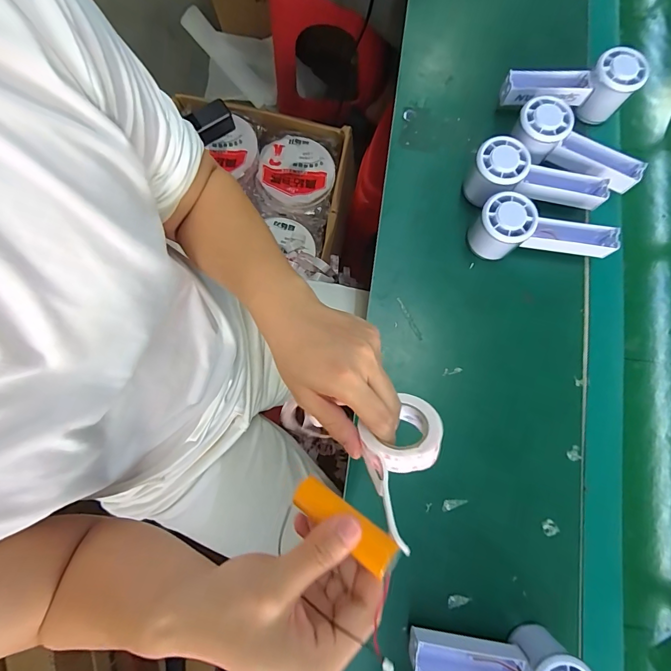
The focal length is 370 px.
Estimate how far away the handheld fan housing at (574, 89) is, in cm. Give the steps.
Opposite edges: (498, 106), (649, 72)
Physical span ≈ 18.8 cm
Apparent span = √((649 − 498)² + (106 − 72)²) = 155 px
Depth = focal length × physical span / apparent span = 370 × 18.8 / 155 = 44.9 cm
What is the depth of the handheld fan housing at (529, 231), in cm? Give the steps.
Opposite edges: (467, 231), (620, 231)
Physical span ≈ 17.2 cm
Apparent span = 620 − 467 = 153 px
Depth = focal length × physical span / apparent span = 370 × 17.2 / 153 = 41.6 cm
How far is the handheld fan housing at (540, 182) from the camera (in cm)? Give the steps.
Opposite edges: (462, 186), (610, 191)
Physical span ≈ 17.0 cm
Apparent span = √((610 − 462)² + (191 − 186)²) = 148 px
Depth = focal length × physical span / apparent span = 370 × 17.0 / 148 = 42.5 cm
